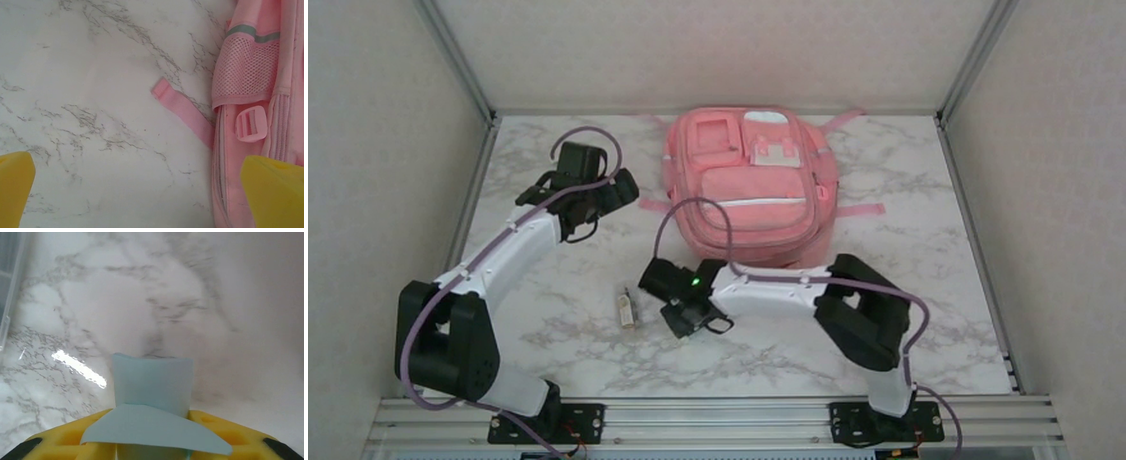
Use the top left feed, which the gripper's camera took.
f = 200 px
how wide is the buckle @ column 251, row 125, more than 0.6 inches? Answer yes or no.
Yes

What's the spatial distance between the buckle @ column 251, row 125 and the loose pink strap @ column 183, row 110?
3.0 inches

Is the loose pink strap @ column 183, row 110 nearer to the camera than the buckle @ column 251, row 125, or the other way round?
The buckle

